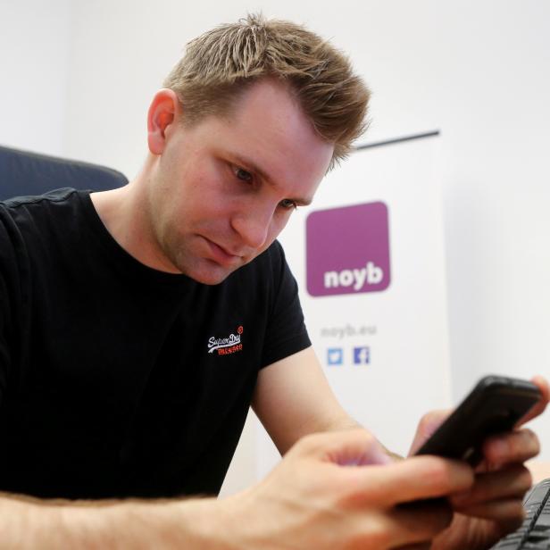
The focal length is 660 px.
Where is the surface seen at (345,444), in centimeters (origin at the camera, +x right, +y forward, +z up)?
(5, 46, -12)

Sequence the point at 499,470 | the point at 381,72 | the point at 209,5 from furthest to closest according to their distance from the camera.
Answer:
the point at 209,5 > the point at 381,72 > the point at 499,470

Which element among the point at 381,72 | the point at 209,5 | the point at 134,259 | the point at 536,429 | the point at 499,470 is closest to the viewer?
the point at 499,470

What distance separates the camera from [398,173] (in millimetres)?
2203

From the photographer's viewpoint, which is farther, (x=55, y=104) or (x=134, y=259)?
(x=55, y=104)

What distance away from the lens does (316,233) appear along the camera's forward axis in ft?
7.80

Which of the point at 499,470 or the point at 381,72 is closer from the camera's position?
the point at 499,470

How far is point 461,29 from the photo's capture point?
236 cm

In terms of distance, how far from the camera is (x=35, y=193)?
3.75 ft

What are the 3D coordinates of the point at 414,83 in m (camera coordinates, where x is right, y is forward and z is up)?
(0.51, 2.42, 0.70)

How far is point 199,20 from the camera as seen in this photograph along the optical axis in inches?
119

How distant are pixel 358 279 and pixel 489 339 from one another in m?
0.46

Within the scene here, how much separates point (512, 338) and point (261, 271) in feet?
3.87

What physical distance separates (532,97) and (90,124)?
6.82 feet

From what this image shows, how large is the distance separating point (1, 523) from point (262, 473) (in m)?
1.88

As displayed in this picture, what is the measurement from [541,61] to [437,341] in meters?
1.00

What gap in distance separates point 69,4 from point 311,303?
2.21 metres

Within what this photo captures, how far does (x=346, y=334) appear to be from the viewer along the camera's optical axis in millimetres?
2225

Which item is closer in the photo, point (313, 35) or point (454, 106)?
point (313, 35)

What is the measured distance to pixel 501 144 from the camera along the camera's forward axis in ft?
7.26

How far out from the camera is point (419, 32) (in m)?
2.45

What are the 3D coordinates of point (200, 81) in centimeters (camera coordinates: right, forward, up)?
(-11, 99, 29)

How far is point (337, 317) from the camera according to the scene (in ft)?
7.38
